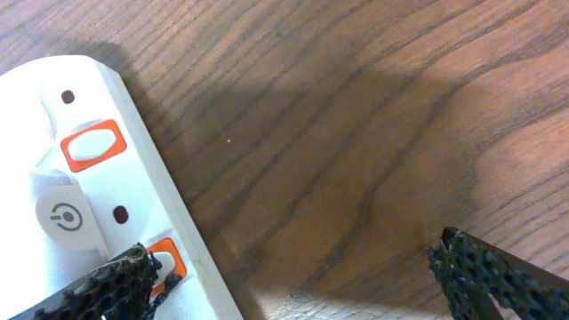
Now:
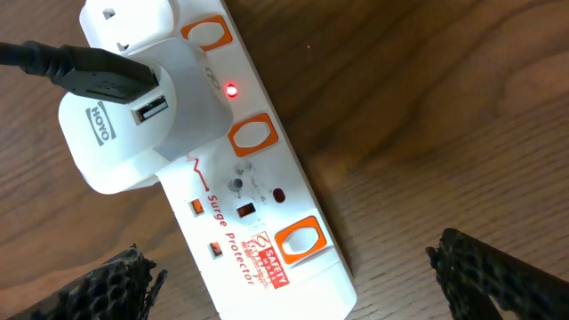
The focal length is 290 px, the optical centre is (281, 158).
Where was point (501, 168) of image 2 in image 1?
hidden
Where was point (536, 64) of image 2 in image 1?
[508, 139]
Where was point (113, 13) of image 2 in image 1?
out of view
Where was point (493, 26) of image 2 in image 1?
[445, 97]
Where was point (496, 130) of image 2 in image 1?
[475, 228]
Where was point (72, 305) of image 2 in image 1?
on the gripper
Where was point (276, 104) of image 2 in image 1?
[194, 213]
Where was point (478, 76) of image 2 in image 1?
[439, 160]
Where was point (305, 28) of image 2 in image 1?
[223, 119]
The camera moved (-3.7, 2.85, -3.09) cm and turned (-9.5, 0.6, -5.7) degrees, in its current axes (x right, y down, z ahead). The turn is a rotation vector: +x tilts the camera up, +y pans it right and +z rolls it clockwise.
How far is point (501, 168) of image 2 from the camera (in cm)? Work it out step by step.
In image 1: hidden, so can't triangulate
Depth ≈ 13.9 cm
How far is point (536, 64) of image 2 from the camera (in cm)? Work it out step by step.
In image 1: (508, 139)
Lens distortion: small
With the camera's turn undone = (508, 139) rotated by (9.5, -0.6, 5.7) degrees = (510, 113)
Parallax in y = 113 - 64 = 49 px
Pixels from centre = 113 - 158 = -45 px
Depth = (focal length × move down - pixels from centre × move ahead) / parallax = (290 × 2.85 - (-45) × (-3.09)) / 49 = (826.5 - 139.05) / 49 = 687.45 / 49 = 14.0 cm
